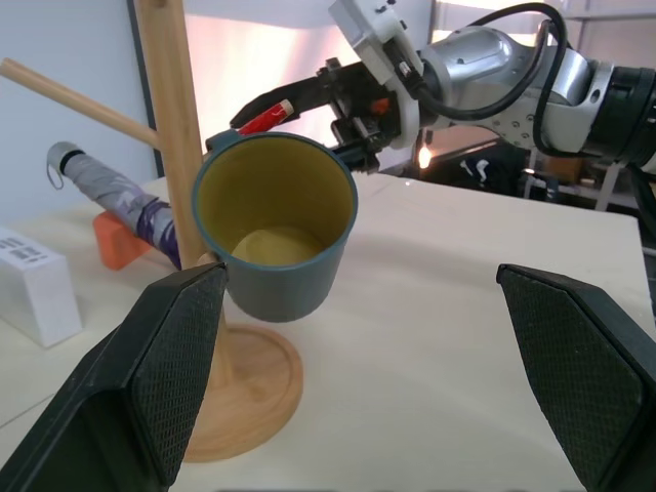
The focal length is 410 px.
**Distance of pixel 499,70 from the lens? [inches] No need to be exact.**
~11 in

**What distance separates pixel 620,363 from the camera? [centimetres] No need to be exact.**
~6 cm

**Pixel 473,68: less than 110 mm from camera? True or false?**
false

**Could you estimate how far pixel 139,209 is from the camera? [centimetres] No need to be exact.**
~44 cm

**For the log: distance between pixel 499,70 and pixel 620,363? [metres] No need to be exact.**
~0.26 m

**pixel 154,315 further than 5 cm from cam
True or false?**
true

